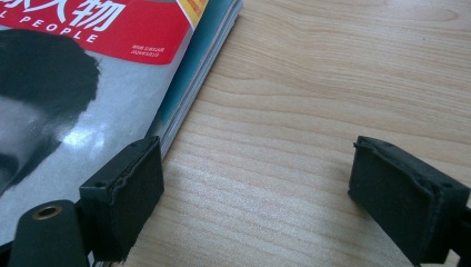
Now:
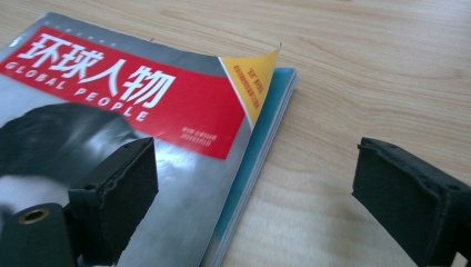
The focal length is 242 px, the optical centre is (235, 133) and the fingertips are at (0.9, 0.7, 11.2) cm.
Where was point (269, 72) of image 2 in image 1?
out of view
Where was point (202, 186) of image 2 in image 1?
[150, 87]
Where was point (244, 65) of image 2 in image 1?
out of view
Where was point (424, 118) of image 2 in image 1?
[354, 35]
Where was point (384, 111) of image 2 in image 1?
[321, 31]
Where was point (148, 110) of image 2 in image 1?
[98, 33]
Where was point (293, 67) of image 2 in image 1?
out of view
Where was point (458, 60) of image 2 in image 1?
out of view
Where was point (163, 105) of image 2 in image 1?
[113, 28]
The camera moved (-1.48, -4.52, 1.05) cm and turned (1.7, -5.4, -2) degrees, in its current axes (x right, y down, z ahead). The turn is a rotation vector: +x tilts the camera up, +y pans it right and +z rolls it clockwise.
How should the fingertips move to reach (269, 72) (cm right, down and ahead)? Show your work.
Match in image 1: out of view, so can't triangulate
Depth ≈ 13.7 cm
Right of the camera = (x − centre x) × depth / focal length = (269 − 235) × 13.7 / 242 = 1.9 cm
Down from the camera = (y − centre y) × depth / focal length = (72 − 133) × 13.7 / 242 = -3.5 cm
Offset = (right, down, depth) − fingertips = (1.9, -3.5, 13.7) − (0.9, 0.7, 11.2) = (1.0, -4.2, 2.5) cm
Between the fingers? no
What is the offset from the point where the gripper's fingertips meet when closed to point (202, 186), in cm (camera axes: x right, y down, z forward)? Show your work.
Match in image 1: (150, 87)
Lens distortion: small
Without the rotation = (150, 87) rotated by (-1.7, 5.4, 2) degrees = (177, 93)
Shift in y = 93 − 186 = -93 px
Pixels from centre = 93 − 133 = -40 px
Depth = (focal length × move down − pixels from centre × move ahead) / shift = (242 × (-4.52) − (-40) × 1.05) / (-93) = (-1093.84 − (-42)) / (-93) = -1051.84 / (-93) = 11.3 cm
Right of the camera = (x − centre x) × depth / focal length = (202 − 235) × 11.3 / 242 = -1.5 cm
Down from the camera = (y − centre y) × depth / focal length = (186 − 133) × 11.3 / 242 = 2.5 cm
Offset = (right, down, depth) − fingertips = (-1.5, 2.5, 11.3) − (0.9, 0.7, 11.2) = (-2.4, 1.8, 0.1) cm
Between the fingers? maybe
